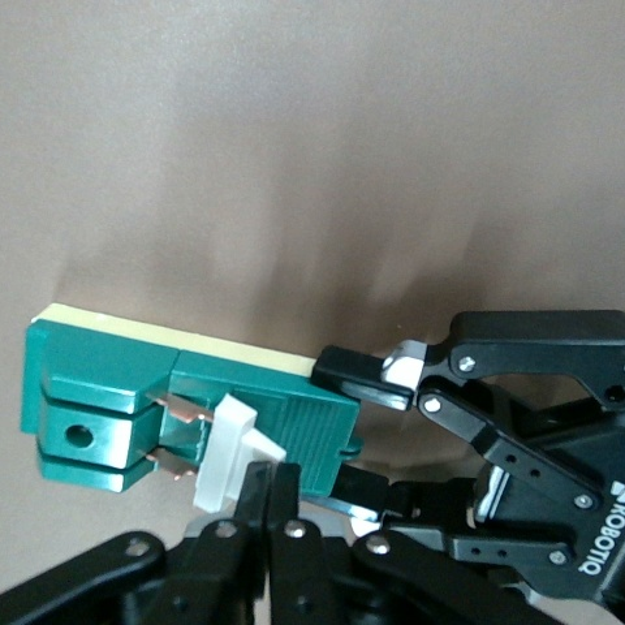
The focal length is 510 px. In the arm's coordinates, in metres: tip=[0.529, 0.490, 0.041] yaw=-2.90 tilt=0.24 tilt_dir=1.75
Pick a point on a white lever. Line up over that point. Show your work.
White lever: at (231, 451)
Going straight down, the gripper lands at: (279, 416)
Offset right in the picture: about -0.013 m
Offset up in the picture: about 0.015 m (measured parallel to the ground, though from here the point appears below the landing spot)
Picture right, in the arm's axes = (cos(yaw), sin(yaw)) = (cos(-2.90), sin(-2.90)) = (-0.971, -0.239)
Picture up, in the arm's axes = (-sin(yaw), cos(yaw)) = (0.239, -0.971)
Move = offset right * picture right + offset up * picture up = -0.013 * (-0.971, -0.239) + 0.015 * (0.239, -0.971) = (0.016, -0.011) m
New position = tip + move = (0.529, 0.490) + (0.016, -0.011) = (0.545, 0.479) m
Length of the move = sqrt(0.016^2 + (-0.011)^2) = 0.019 m
Lined up before the move (within 0.02 m)? 0.019 < 0.02, so yes
